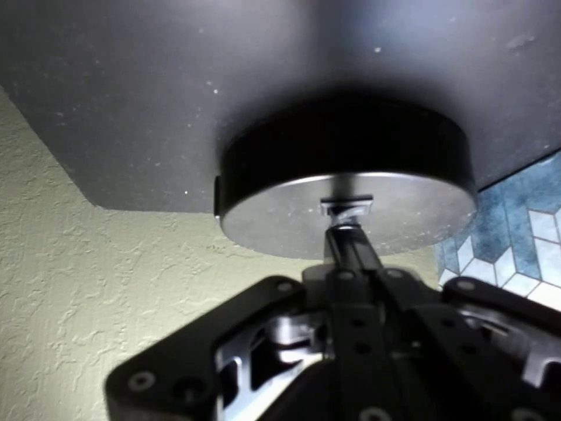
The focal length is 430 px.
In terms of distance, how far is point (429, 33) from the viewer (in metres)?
0.132

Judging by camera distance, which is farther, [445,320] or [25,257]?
[25,257]

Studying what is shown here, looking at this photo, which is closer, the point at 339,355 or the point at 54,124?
the point at 339,355

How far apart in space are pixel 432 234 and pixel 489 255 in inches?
1.51

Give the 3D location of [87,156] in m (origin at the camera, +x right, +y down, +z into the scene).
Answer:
(-0.090, -0.025, 0.196)

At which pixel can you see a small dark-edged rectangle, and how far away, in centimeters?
(330, 206), 17.6 centimeters

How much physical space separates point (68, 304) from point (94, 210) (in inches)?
3.14

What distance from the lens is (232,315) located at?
0.349 ft

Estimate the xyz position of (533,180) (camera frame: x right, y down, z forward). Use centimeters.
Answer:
(12.0, -1.4, 20.9)

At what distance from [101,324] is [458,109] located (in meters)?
0.304

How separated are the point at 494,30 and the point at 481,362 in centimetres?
9.9

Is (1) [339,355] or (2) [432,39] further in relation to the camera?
(2) [432,39]

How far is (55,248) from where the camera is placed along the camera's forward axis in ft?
1.146

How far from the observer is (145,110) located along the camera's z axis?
6.46 inches

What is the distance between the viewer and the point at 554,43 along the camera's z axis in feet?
0.452

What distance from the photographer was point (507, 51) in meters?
0.140

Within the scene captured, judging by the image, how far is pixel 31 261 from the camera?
1.129 ft

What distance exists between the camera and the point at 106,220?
1.183ft
